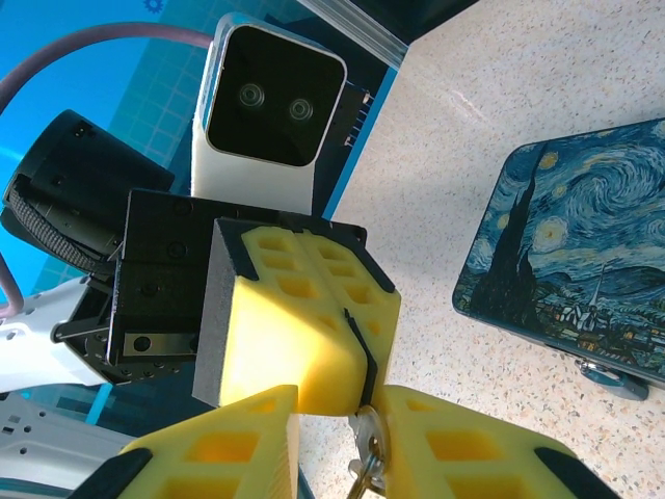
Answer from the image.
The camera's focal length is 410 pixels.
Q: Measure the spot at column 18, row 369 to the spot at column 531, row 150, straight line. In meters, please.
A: 0.377 meters
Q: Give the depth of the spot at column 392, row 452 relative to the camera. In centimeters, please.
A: 7.2 centimeters
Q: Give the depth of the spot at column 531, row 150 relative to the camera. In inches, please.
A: 10.9 inches
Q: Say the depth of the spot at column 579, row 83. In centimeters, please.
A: 36.7 centimeters
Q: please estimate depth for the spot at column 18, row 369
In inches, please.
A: 10.6 inches
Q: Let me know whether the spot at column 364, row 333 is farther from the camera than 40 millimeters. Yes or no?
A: yes
